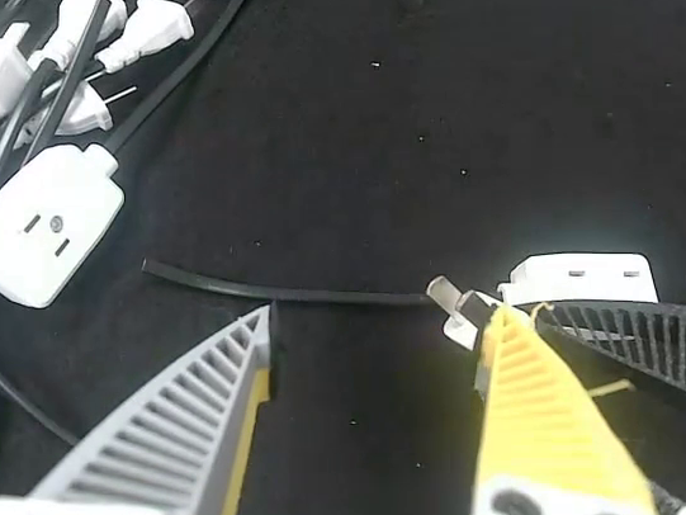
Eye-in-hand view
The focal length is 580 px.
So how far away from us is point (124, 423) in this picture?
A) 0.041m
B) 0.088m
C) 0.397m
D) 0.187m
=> B
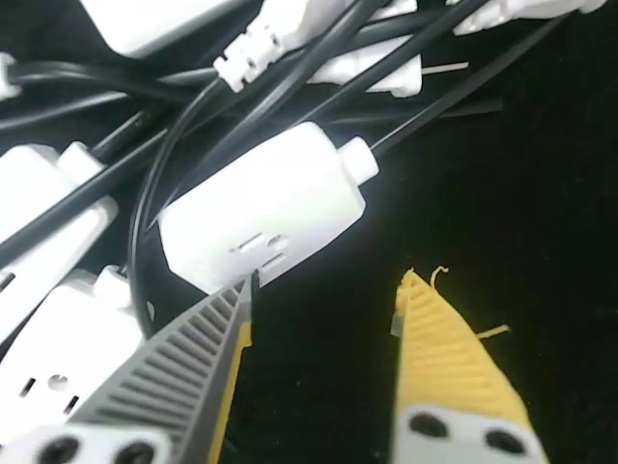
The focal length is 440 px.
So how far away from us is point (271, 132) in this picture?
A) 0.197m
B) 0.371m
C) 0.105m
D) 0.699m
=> C
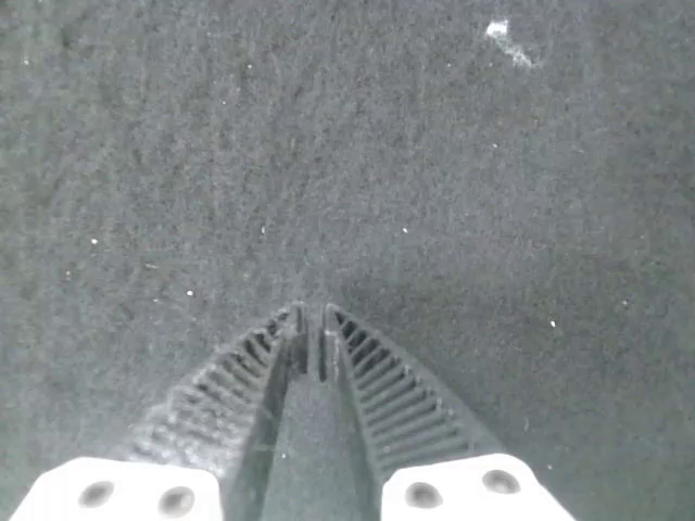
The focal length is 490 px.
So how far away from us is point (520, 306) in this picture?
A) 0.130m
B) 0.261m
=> A
